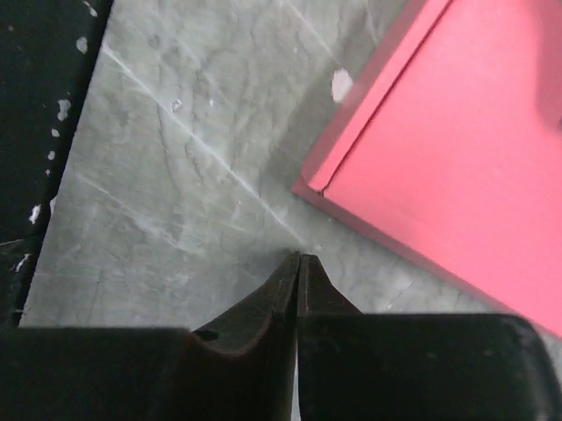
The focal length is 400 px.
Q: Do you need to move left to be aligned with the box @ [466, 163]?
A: No
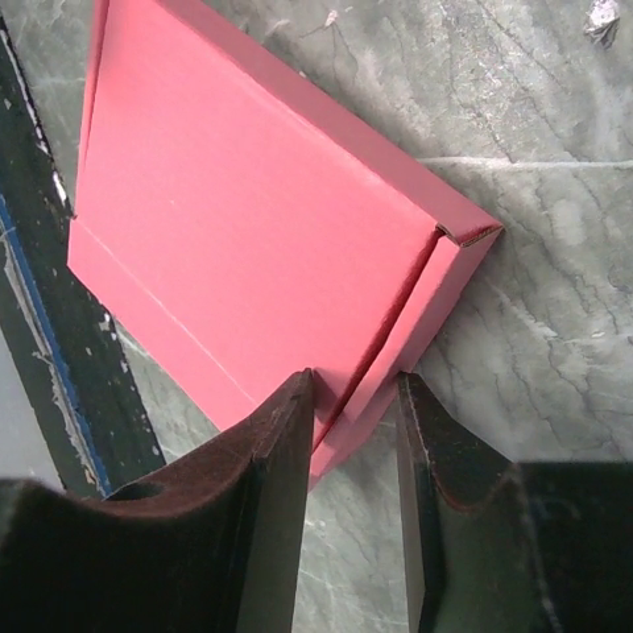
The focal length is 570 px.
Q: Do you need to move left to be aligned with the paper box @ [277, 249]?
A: Yes
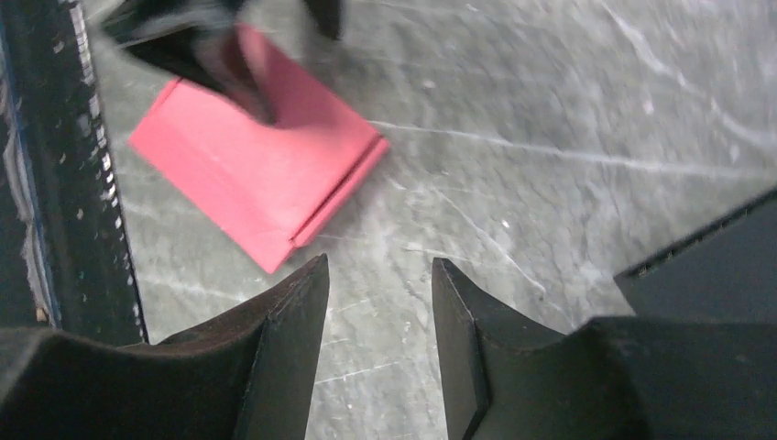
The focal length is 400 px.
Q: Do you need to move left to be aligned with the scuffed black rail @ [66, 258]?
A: Yes
